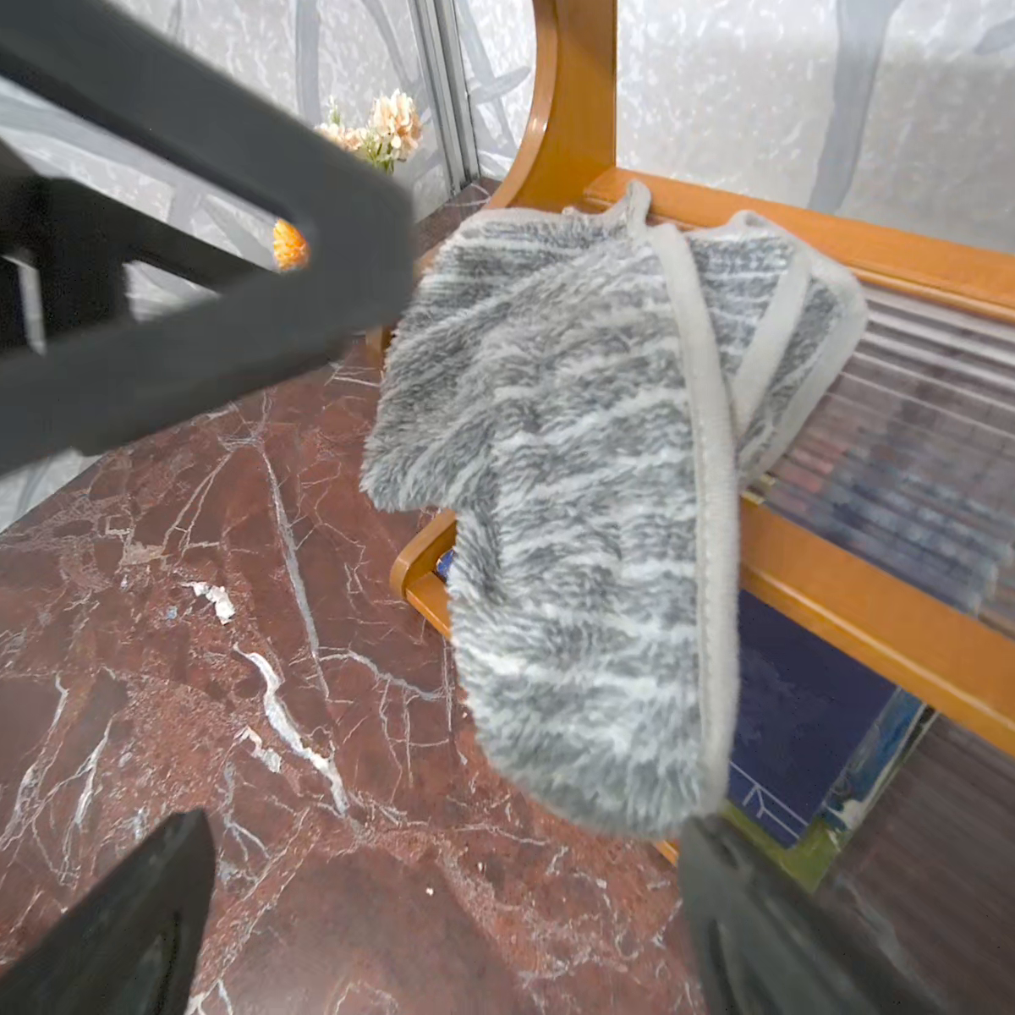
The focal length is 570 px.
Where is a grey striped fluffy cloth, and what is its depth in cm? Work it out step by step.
Location: (615, 361)
Opposite edges: (498, 769), (661, 224)
Apparent size = √((661 - 498)² + (769 - 224)²) = 569 px
Real size ≈ 14.2 cm
Distance = focal length × real size / apparent size = 570 × 14.2 / 569 = 14.2 cm
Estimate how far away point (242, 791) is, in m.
0.31
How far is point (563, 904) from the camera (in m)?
0.25
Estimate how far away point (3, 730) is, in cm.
36.7
